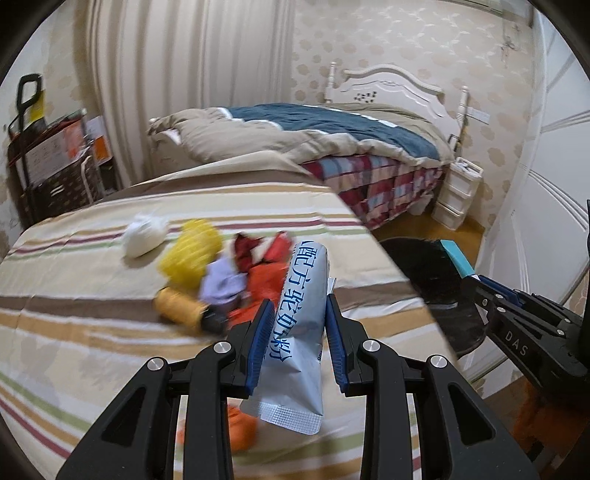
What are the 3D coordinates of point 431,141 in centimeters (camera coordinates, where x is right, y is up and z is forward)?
(97.1, 76.5, 127.6)

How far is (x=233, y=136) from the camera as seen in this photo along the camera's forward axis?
0.535m

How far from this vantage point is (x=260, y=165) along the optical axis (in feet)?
1.310

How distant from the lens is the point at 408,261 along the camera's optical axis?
44.6cm

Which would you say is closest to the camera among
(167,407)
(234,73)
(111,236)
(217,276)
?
(167,407)

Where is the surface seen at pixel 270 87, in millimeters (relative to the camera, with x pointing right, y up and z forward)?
(-271, 1705, 1959)

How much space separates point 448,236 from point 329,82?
210.8 cm

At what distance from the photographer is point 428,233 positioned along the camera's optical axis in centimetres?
149.1

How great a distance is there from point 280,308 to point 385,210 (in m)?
1.023

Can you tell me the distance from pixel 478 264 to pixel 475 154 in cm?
101.0

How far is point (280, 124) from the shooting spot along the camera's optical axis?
2.332 feet

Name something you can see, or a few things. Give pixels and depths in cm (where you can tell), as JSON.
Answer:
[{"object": "lilac scrap", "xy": [223, 284], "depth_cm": 19.5}, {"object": "striped bedsheet", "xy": [74, 325]}, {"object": "ochre roll", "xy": [179, 305], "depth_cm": 16.7}, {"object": "white wad", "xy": [144, 234], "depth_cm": 21.5}, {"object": "yellow ball", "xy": [192, 254], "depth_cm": 18.8}]

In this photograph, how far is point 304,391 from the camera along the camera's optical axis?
0.080m

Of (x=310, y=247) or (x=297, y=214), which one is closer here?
(x=310, y=247)

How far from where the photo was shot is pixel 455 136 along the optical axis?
1.439 m

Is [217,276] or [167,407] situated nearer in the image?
[167,407]

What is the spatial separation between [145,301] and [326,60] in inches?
114.01

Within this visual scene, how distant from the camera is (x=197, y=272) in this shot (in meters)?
0.188
